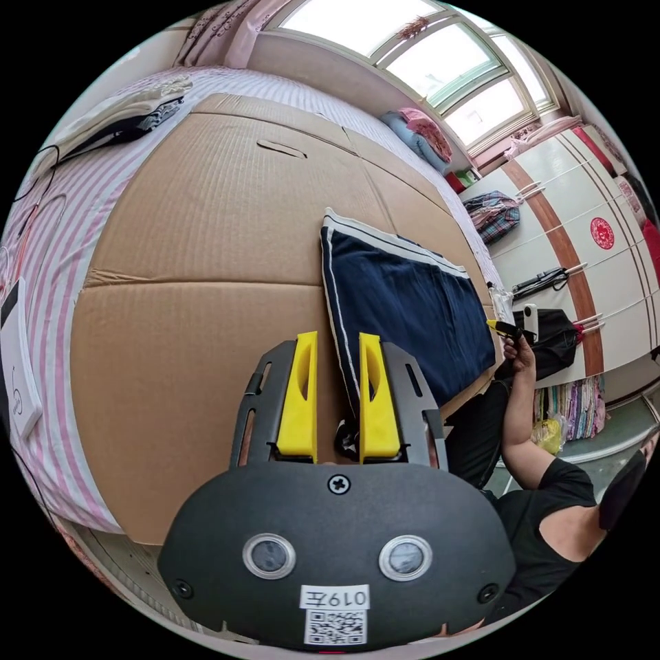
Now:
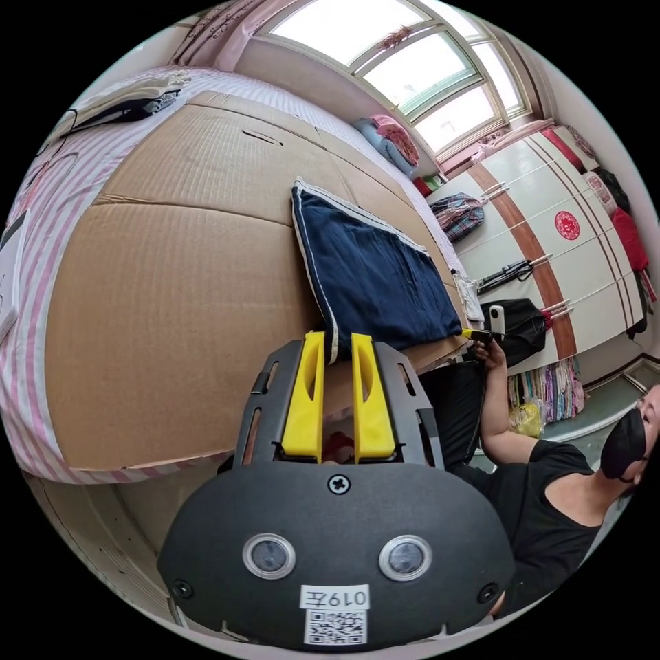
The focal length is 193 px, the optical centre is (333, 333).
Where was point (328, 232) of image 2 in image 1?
[363, 289]
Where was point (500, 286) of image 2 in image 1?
[535, 294]
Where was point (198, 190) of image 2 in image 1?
[205, 251]
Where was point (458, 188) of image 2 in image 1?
[493, 185]
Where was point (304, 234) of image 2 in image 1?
[337, 304]
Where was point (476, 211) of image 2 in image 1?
[511, 211]
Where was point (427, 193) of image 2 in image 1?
[460, 189]
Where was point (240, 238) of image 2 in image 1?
[263, 321]
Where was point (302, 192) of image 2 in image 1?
[333, 233]
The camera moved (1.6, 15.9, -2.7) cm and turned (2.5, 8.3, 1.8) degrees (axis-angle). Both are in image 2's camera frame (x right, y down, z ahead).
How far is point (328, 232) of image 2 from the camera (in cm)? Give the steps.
Match in image 1: (363, 289)
Lens distortion: too large to triangulate
Depth ≈ 40.1 cm
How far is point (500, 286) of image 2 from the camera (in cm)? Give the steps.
Match in image 1: (535, 294)
Lens distortion: too large to triangulate
Depth ≈ 227.2 cm
